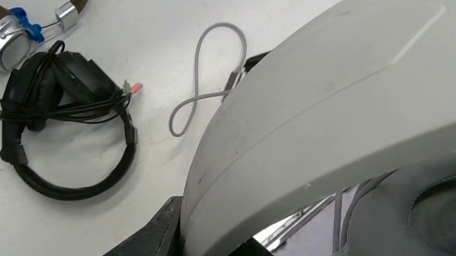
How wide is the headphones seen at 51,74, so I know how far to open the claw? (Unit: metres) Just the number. 0.169
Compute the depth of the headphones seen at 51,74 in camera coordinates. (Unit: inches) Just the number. 16.3
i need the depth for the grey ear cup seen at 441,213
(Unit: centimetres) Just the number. 14.4
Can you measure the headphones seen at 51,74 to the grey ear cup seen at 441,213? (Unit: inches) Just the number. 16.0
